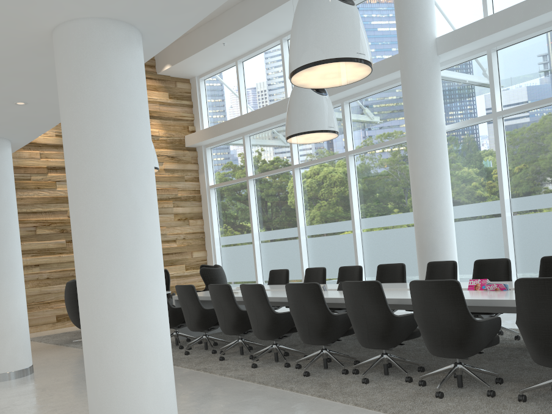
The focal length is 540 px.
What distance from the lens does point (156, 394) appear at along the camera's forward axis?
12.7 ft

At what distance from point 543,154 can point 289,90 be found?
5.92 meters

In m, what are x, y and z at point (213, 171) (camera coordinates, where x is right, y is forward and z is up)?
(-1.69, 14.76, 0.94)

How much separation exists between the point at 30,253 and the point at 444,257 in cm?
874

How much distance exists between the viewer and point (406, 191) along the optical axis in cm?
1042

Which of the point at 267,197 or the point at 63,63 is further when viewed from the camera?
the point at 267,197

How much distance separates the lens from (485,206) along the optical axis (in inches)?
362

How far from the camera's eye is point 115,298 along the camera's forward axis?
3.81m

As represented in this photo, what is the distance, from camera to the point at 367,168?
11.1 meters

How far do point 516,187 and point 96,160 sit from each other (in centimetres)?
712

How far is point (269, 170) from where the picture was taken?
13.2 m

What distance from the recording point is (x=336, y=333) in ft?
17.8

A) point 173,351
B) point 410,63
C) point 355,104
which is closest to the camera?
point 173,351

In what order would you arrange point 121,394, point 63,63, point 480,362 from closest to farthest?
point 121,394 < point 63,63 < point 480,362

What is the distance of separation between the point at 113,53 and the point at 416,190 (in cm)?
632

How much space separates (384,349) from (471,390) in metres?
0.90

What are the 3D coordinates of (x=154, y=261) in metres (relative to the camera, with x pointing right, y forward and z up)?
(-0.91, 4.02, -0.40)

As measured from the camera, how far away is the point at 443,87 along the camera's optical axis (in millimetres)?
9830

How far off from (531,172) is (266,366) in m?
5.39

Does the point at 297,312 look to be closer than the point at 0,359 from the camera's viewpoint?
Yes

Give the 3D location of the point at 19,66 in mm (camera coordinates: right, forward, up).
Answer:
(-2197, 4748, 1196)

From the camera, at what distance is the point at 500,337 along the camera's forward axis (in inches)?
254

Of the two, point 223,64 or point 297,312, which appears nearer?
point 297,312
